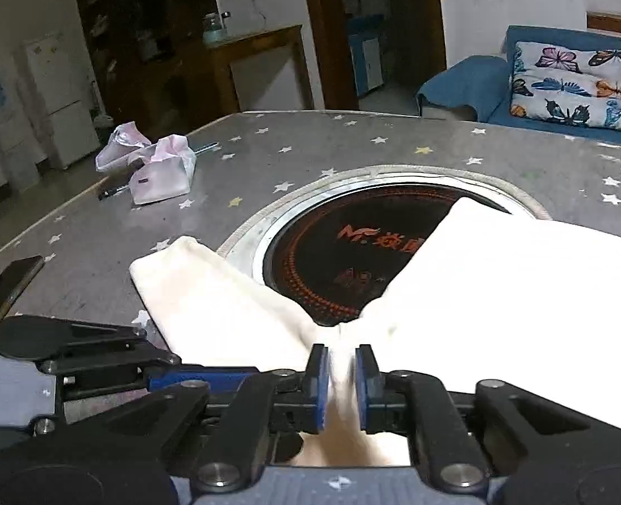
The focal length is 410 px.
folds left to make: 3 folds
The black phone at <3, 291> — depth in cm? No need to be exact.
42
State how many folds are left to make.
There are 3 folds left to make.
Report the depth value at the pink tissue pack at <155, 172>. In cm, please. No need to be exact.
53
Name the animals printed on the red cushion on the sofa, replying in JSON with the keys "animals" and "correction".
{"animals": "butterflies", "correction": "The cushion is white, not red."}
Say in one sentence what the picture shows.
A robotic gripper is handling pale fabric on a star-patterned grey table in a home.
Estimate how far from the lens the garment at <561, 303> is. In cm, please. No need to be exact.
25
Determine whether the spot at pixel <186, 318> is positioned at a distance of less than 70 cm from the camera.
Yes.
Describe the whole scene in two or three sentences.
A black two-fingered gripper is at a piece of cream-white fabric lying on a grey table patterned with stars. A round black panel with red markings is set into the table, and a pink and white plastic packet lies towards the left. Behind the table are a blue sofa with a butterfly cushion, a doorway and some wooden furniture.
